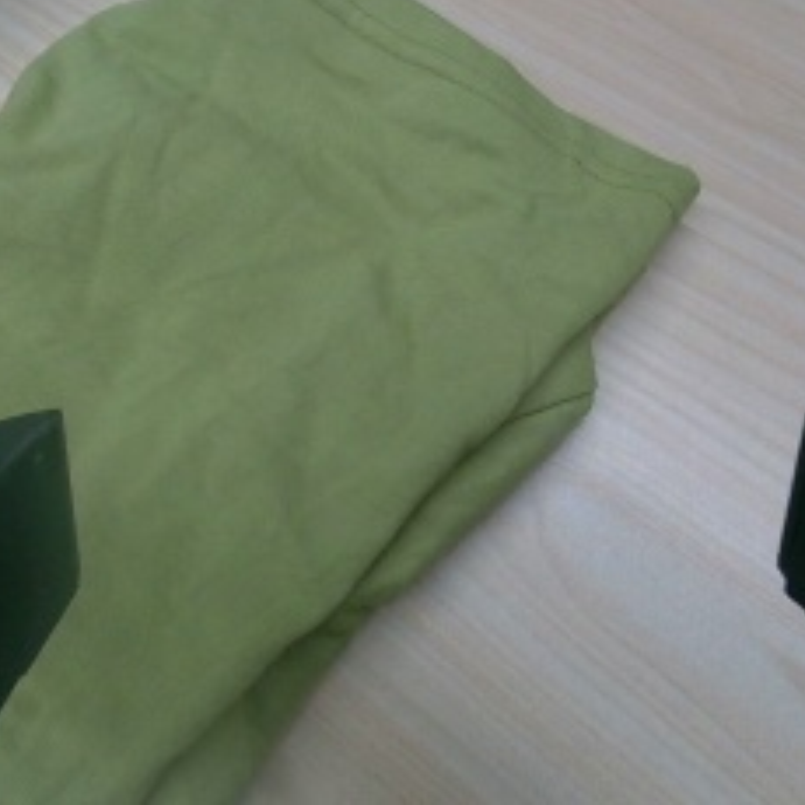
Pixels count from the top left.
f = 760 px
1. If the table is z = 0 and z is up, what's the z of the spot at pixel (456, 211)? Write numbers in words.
sixteen millimetres
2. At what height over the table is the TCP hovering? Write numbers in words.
eighty-six millimetres
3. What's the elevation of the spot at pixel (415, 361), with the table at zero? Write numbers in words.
twenty millimetres
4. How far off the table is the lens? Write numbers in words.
one hundred ninety millimetres
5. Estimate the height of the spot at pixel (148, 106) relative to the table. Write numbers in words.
twenty-one millimetres
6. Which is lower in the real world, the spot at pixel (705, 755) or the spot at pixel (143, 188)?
the spot at pixel (705, 755)
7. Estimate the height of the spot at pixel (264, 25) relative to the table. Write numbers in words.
seventeen millimetres
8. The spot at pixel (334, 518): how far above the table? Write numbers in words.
twenty-three millimetres
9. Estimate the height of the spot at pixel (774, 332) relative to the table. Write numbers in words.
zero millimetres
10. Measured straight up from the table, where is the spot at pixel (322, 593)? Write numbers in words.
twenty-three millimetres
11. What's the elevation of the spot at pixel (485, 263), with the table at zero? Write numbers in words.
twenty millimetres
